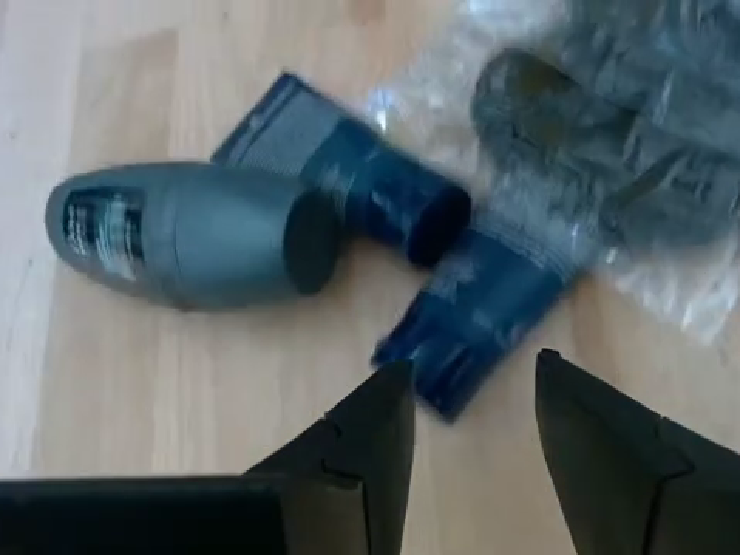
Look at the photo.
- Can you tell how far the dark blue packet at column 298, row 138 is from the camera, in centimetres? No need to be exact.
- approx. 16 centimeters
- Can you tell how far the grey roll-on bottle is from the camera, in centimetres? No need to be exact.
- approx. 13 centimeters
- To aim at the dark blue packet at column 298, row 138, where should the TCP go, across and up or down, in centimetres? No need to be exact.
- left: 5 centimeters and up: 4 centimeters
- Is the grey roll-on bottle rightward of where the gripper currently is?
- no
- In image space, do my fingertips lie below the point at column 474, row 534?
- no
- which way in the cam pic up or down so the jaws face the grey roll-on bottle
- up
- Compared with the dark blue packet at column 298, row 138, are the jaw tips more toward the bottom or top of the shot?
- bottom
